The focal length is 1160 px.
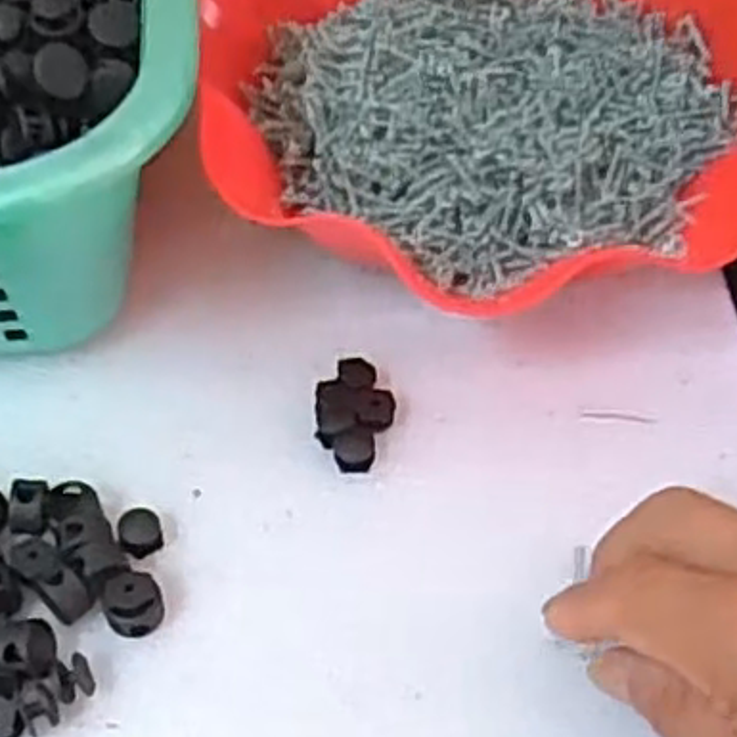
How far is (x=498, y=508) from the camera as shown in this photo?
362 mm

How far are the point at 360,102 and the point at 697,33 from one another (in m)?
0.133

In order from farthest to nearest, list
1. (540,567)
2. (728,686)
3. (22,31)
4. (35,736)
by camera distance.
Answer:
(22,31) > (540,567) > (35,736) > (728,686)

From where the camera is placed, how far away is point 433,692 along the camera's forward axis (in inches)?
12.82

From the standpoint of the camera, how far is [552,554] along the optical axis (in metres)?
0.350

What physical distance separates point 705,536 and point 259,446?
0.153m

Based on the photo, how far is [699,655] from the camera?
256mm

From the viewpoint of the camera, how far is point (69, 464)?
370 millimetres

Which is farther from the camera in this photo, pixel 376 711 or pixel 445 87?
pixel 445 87

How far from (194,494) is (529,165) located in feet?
0.514

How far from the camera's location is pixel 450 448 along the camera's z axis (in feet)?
1.239

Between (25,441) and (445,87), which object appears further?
(445,87)

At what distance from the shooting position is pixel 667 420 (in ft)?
1.267

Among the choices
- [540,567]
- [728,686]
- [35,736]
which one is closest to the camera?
[728,686]

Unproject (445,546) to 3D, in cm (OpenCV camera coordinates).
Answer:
(2.4, 5.5, 35.5)

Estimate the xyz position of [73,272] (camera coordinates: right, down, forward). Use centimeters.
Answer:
(-9.3, -3.0, 36.9)

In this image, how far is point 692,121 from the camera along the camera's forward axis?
415 mm

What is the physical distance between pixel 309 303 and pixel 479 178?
0.074m

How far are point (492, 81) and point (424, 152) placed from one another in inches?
1.93

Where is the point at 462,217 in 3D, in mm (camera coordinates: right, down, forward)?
(31, -49, 390)

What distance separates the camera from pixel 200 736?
0.320 meters

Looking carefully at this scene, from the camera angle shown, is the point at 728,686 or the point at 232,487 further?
the point at 232,487

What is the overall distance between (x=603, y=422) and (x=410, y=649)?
104mm
